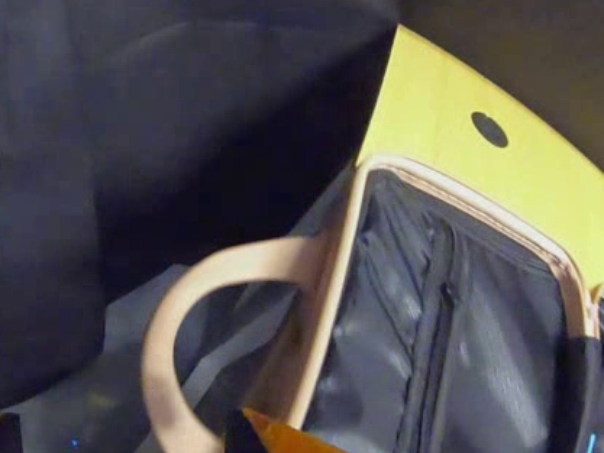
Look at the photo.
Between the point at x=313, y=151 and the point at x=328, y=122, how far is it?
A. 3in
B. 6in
A
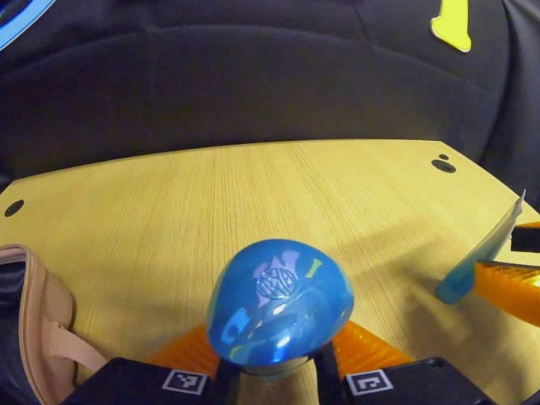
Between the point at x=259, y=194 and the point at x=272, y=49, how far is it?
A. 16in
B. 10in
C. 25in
B
